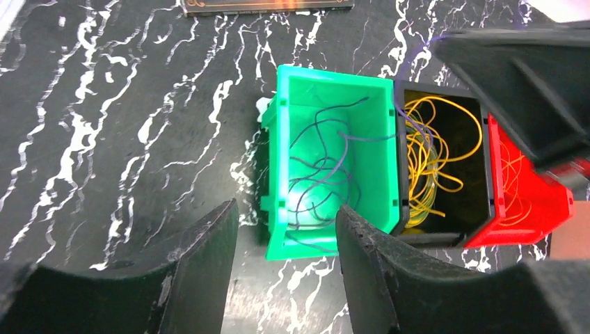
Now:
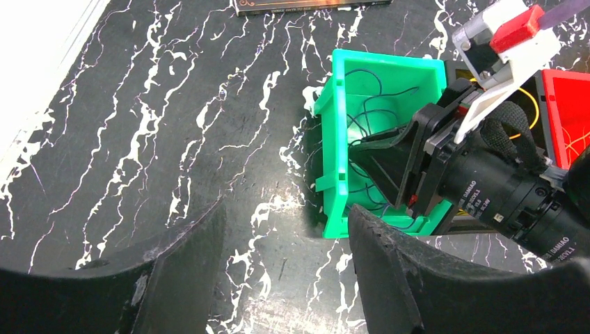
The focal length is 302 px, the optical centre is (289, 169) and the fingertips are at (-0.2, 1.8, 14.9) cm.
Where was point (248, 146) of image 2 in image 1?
[197, 163]
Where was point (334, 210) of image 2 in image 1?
[274, 234]
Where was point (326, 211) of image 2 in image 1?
[270, 233]
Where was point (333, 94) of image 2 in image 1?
[276, 113]
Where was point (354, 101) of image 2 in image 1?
[305, 114]
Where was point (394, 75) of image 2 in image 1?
[345, 90]
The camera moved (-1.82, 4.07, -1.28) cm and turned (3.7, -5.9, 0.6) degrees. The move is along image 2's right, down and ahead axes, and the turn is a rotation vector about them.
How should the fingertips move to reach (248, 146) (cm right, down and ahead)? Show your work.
Match in image 1: (197, 163)
Lens distortion: small
Corrected for the turn = (197, 163) rotated by (-3.7, 5.9, -0.6) degrees = (230, 183)
Disparity in y = 183 - 146 = 37 px
Pixels from centre = 183 - 169 = 14 px
Depth = (focal length × move down - pixels from centre × move ahead) / disparity = (302 × 4.07 - 14 × (-1.28)) / 37 = (1229.14 - (-17.92)) / 37 = 1247.06 / 37 = 33.7 cm
Right of the camera = (x - centre x) × depth / focal length = (248 - 289) × 33.7 / 302 = -4.6 cm
Down from the camera = (y - centre y) × depth / focal length = (146 - 169) × 33.7 / 302 = -2.6 cm
Offset = (right, down, depth) - fingertips = (-4.6, -2.6, 33.7) - (-0.2, 1.8, 14.9) = (-4.4, -4.4, 18.8) cm
Would the fingertips close on that exact spot? no
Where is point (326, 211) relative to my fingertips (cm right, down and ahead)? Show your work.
Match in image 1: (270, 233)
Lens distortion: small
Corrected for the turn = (270, 233) rotated by (-3.7, 5.9, -0.6) degrees = (302, 254)
Disparity in y = 254 - 211 = 43 px
Pixels from centre = 254 - 169 = 85 px
Depth = (focal length × move down - pixels from centre × move ahead) / disparity = (302 × 4.07 - 85 × (-1.28)) / 43 = (1229.14 - (-108.8)) / 43 = 1337.94 / 43 = 31.1 cm
Right of the camera = (x - centre x) × depth / focal length = (326 - 289) × 31.1 / 302 = 3.8 cm
Down from the camera = (y - centre y) × depth / focal length = (211 - 169) × 31.1 / 302 = 4.3 cm
Offset = (right, down, depth) - fingertips = (3.8, 4.3, 31.1) - (-0.2, 1.8, 14.9) = (4.0, 2.5, 16.2) cm
Would the fingertips close on that exact spot? no
